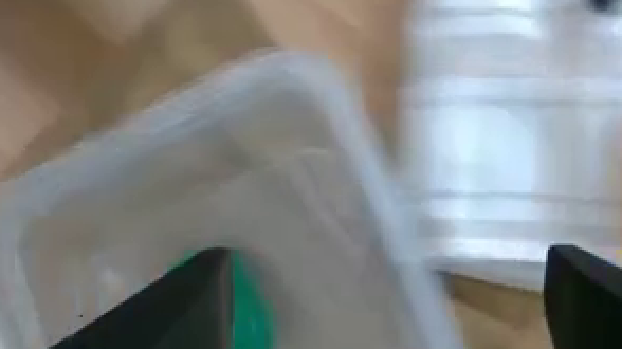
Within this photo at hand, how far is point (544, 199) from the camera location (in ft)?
0.896

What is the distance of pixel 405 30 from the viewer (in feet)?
1.018

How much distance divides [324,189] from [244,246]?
0.046 meters

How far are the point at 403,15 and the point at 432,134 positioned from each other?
0.064 metres

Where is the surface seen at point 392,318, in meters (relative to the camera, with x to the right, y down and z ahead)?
(0.036, 0.063, 0.302)

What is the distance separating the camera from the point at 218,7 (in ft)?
1.086

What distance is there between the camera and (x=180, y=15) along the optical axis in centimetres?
33.5

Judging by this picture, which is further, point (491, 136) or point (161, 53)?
point (161, 53)

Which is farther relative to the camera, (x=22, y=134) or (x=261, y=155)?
(x=22, y=134)

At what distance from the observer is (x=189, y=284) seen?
91 mm

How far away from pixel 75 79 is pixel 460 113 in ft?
0.629

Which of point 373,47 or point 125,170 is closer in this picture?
point 125,170

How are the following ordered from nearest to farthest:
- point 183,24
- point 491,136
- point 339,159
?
point 491,136 < point 339,159 < point 183,24

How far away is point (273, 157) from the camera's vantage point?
31.7 centimetres

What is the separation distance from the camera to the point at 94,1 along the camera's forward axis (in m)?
0.345

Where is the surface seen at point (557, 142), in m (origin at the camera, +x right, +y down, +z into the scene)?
(0.099, -0.013, 0.273)

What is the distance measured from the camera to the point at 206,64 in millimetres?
330

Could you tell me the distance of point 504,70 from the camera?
10.96 inches

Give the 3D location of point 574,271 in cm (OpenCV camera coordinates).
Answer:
(3.6, 1.3, 9.3)

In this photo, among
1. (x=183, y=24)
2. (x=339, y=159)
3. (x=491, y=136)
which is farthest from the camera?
(x=183, y=24)

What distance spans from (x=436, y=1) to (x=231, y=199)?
0.421 ft

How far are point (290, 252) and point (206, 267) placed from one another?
0.712ft

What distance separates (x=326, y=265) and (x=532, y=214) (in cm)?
9.3
